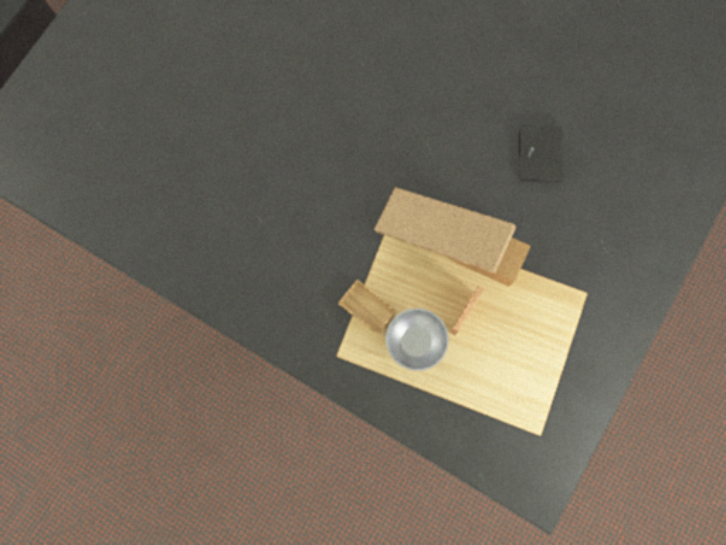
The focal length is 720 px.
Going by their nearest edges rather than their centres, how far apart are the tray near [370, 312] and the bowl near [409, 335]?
0.015 m
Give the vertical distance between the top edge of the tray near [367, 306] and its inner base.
0.010 m
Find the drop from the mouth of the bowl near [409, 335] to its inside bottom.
0.026 m
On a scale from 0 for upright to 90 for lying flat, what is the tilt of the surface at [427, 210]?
69 degrees
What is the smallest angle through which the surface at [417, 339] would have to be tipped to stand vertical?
90 degrees
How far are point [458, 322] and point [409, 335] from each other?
0.087 m
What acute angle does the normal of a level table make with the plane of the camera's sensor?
78 degrees
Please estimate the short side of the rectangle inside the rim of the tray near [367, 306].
0.043 m
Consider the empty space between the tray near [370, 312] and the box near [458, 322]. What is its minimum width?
0.089 m
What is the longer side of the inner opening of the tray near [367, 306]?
0.074 m
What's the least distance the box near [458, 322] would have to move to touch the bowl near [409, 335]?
0.007 m
